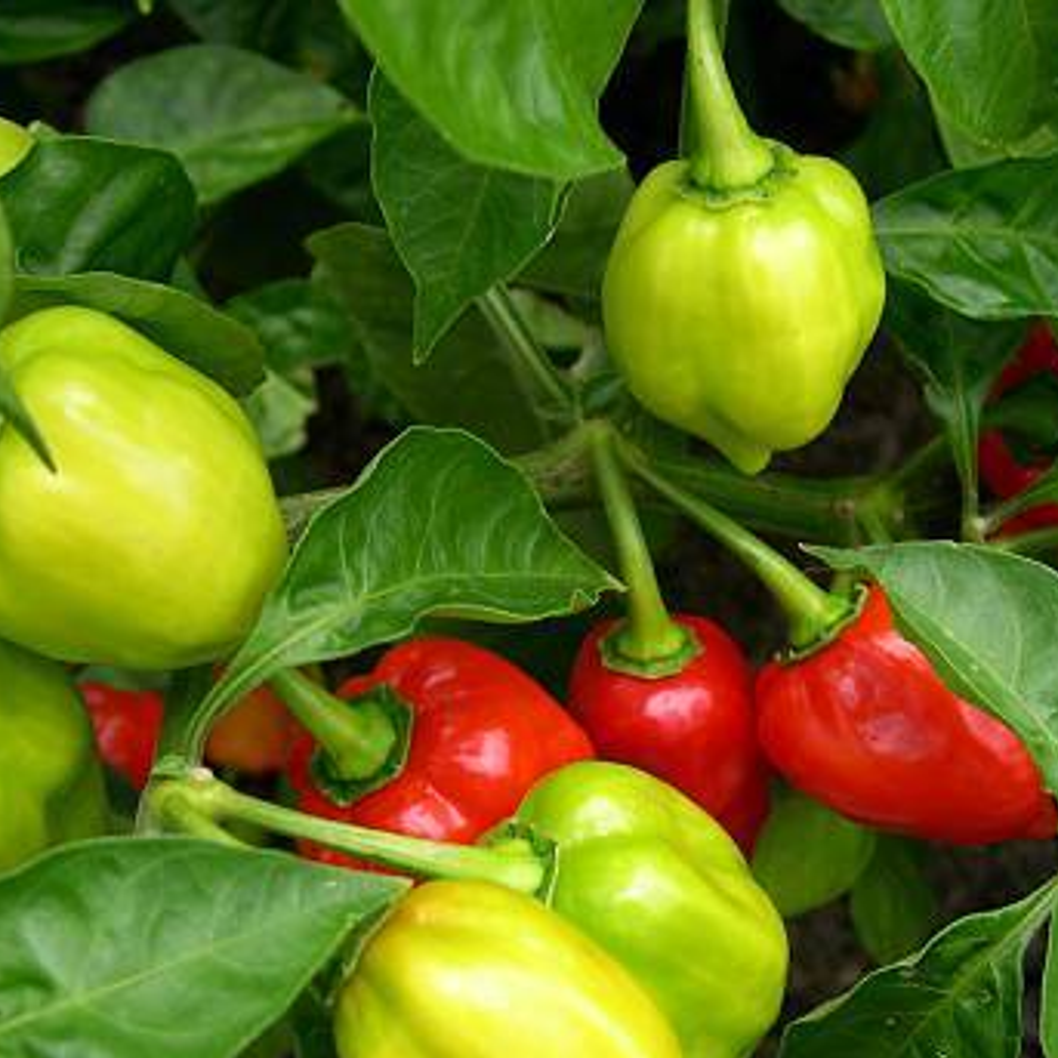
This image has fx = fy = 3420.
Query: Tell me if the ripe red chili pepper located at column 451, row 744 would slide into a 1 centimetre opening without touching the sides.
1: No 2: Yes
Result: 1: No
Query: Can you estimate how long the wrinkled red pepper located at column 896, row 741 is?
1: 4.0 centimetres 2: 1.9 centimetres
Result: 1: 4.0 centimetres
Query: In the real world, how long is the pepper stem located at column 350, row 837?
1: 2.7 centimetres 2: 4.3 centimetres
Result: 2: 4.3 centimetres
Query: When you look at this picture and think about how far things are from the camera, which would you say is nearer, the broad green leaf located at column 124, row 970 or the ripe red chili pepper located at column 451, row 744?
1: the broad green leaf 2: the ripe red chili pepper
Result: 1: the broad green leaf
